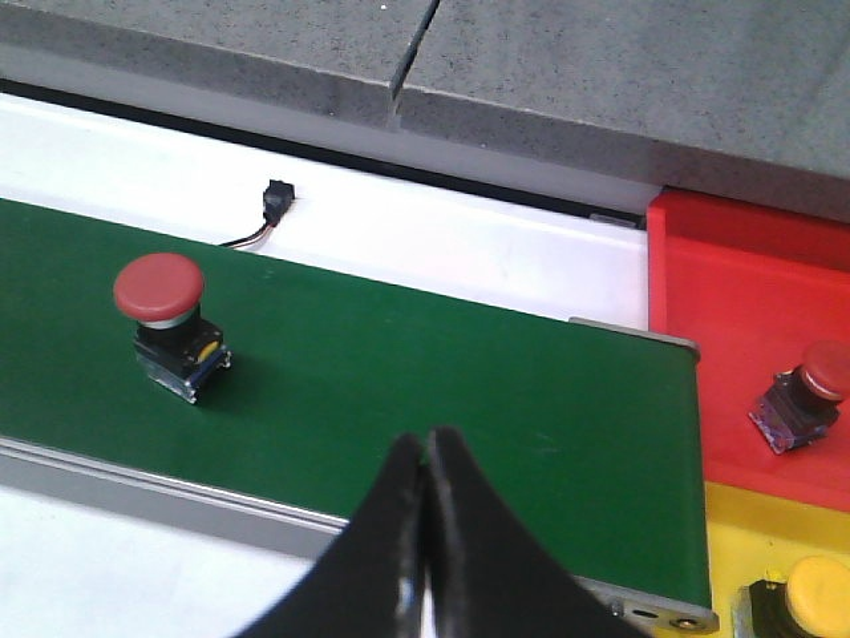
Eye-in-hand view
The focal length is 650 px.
Question: Suppose the picture is reflected across a vertical line. Would the yellow button at <818, 578> then sit to the left or right of the red button at <157, 286>?
Answer: left

Question: Would a small move of the gripper to the camera's left take it farther from the red button at <157, 286>?
Answer: no

